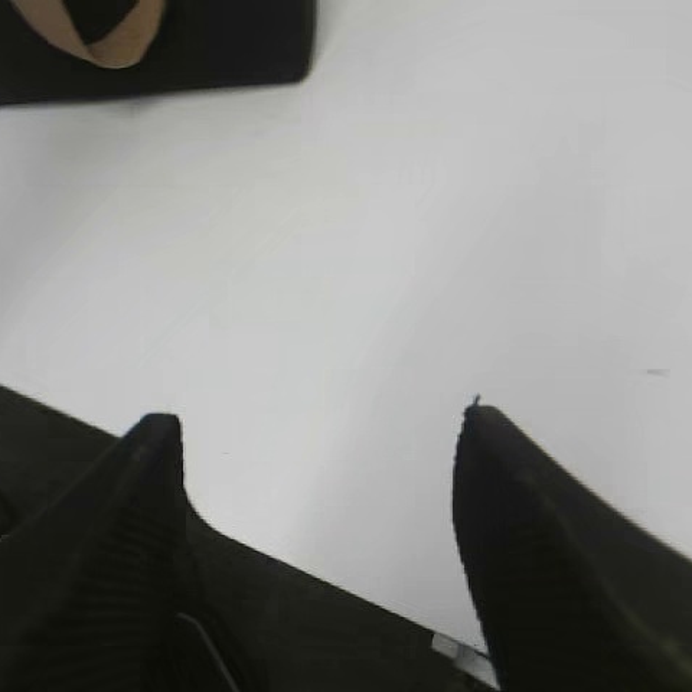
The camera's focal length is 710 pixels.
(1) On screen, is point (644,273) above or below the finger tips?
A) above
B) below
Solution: A) above
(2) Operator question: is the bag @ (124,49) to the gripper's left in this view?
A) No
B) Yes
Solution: B) Yes
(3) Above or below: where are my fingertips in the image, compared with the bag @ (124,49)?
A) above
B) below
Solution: B) below
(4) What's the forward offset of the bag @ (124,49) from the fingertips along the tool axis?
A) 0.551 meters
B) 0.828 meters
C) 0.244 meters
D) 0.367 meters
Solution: D) 0.367 meters
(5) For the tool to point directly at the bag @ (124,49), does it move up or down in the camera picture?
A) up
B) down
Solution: A) up
